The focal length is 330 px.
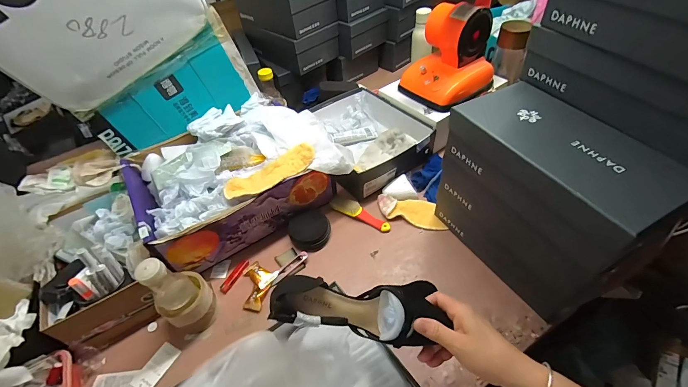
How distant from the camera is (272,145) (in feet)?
2.396

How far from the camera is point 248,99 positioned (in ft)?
2.787

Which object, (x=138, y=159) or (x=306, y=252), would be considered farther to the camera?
(x=138, y=159)

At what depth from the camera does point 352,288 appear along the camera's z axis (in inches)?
25.90

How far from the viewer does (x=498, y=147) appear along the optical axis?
472 millimetres

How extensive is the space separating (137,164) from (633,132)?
0.951m

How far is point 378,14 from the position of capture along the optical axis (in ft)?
3.512

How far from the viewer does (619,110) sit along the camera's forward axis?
18.27 inches

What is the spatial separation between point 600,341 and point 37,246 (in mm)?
1275

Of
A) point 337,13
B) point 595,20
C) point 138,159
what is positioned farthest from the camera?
point 337,13

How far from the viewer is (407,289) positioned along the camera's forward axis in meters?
0.619

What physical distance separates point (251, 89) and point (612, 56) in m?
0.734

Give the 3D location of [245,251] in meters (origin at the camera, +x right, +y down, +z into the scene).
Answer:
(-0.221, 0.130, 0.734)

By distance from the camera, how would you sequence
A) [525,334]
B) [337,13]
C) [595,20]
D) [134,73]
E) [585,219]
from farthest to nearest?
[337,13]
[134,73]
[525,334]
[595,20]
[585,219]

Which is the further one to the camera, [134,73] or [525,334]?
[134,73]

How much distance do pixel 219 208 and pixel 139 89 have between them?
0.326 m

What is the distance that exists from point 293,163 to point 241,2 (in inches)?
26.56

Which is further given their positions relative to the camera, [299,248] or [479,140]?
[299,248]

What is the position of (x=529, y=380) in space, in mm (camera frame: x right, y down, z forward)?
(195, 196, 342)

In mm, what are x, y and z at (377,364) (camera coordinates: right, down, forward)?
(49, 252, 479)

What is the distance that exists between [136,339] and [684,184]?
0.888m

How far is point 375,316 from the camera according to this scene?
1.446 ft

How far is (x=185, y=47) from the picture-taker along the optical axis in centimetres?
71.0
